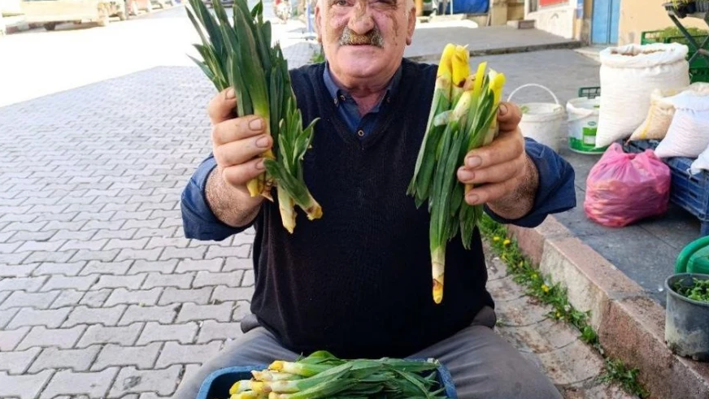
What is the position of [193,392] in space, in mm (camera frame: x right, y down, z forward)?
(-467, 557, 1902)

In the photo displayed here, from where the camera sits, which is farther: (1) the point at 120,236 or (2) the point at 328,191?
(1) the point at 120,236

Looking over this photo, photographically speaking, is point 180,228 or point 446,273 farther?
point 180,228

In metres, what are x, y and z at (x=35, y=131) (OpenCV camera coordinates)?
(-4.25, -0.91, 8.74)

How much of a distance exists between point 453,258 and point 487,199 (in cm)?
46

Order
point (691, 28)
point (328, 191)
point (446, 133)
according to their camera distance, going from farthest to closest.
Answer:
point (691, 28) → point (328, 191) → point (446, 133)

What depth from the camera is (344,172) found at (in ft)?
6.89

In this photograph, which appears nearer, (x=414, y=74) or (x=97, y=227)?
(x=414, y=74)

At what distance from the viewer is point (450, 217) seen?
1.77 meters

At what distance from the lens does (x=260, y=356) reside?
7.00 ft

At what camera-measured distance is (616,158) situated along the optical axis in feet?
13.2

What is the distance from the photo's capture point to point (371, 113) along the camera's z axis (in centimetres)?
222

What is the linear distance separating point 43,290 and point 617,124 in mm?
4109

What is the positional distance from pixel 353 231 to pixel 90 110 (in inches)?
357

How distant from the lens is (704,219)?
3.64 meters

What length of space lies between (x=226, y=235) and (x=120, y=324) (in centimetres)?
193

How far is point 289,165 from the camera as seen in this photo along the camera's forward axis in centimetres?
177

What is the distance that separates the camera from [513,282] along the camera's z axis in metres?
4.01

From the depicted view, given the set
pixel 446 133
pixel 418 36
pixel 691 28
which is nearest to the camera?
pixel 446 133

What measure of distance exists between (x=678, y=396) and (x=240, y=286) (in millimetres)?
2590

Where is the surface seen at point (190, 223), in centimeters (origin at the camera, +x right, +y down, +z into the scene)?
(-53, 8, 213)

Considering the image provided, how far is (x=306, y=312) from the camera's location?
6.94 ft

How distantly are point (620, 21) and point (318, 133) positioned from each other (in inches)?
332
